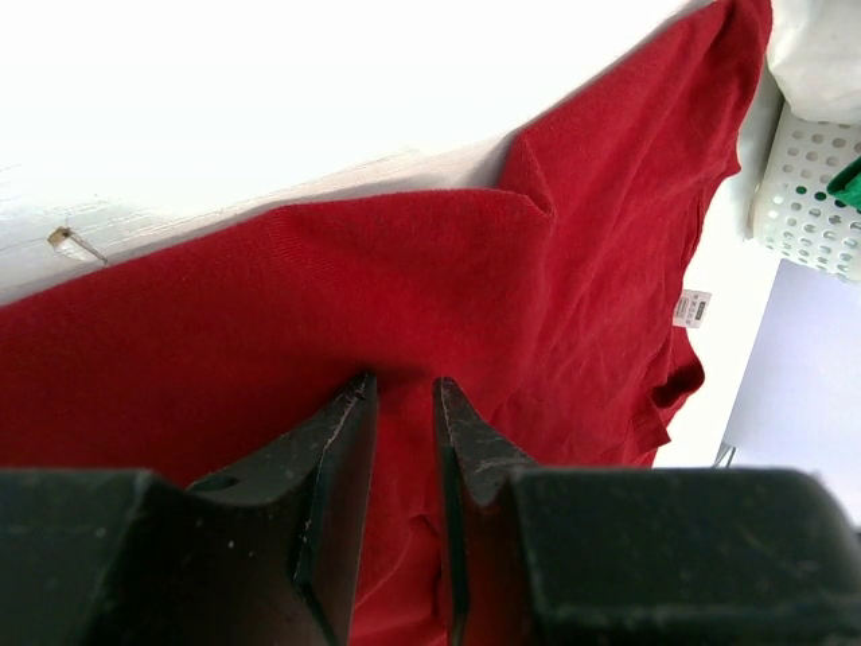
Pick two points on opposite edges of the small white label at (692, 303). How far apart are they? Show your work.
Real size ≈ 2.8 cm
Opposite edges: (683, 327), (697, 291)
Apparent size = √((697 - 683)² + (327 - 291)²) = 39 px
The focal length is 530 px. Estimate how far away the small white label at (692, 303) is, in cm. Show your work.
Depth = focal length · real size / apparent size = 530 · 2.8 / 39 = 38.1 cm
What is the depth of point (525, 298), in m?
0.176
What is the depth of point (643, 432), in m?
0.342
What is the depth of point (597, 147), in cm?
19.2
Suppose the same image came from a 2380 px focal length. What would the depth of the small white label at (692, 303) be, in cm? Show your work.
Depth = focal length · real size / apparent size = 2380 · 2.8 / 39 = 170.9 cm
